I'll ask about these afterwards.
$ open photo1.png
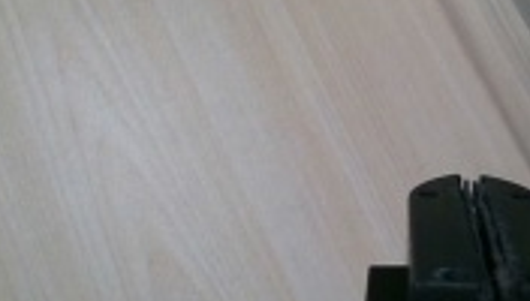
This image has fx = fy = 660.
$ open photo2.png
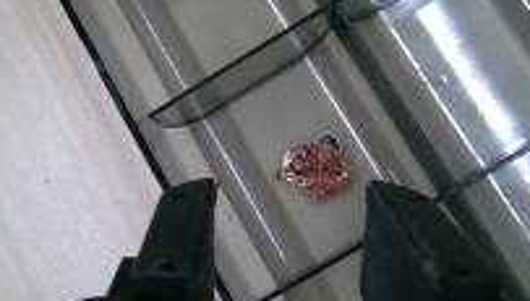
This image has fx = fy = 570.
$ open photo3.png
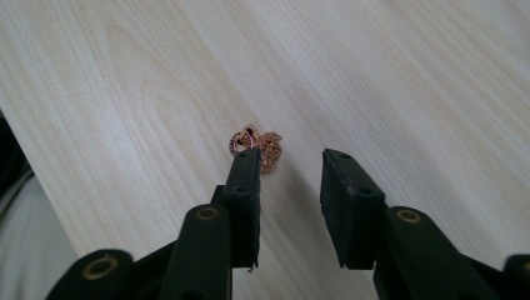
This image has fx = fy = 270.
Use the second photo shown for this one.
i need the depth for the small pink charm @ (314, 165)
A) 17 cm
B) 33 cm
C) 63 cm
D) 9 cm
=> A) 17 cm
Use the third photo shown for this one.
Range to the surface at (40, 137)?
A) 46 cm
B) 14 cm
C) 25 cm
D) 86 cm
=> B) 14 cm
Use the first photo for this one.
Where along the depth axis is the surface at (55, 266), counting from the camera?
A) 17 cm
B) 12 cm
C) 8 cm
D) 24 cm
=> D) 24 cm
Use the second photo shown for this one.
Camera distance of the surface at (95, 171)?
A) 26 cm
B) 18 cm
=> B) 18 cm
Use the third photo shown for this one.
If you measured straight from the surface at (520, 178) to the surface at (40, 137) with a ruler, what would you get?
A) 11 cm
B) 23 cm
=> B) 23 cm
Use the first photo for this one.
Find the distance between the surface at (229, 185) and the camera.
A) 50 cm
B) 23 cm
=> B) 23 cm
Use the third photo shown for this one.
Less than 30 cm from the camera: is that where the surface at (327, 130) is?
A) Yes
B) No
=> A) Yes
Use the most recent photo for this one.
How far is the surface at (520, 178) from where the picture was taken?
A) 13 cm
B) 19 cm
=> A) 13 cm
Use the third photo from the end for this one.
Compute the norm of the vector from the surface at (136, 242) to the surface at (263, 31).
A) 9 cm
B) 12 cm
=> A) 9 cm
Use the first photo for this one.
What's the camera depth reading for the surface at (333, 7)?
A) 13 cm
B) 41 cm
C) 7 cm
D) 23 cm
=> D) 23 cm
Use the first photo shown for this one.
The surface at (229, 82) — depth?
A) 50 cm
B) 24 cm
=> B) 24 cm
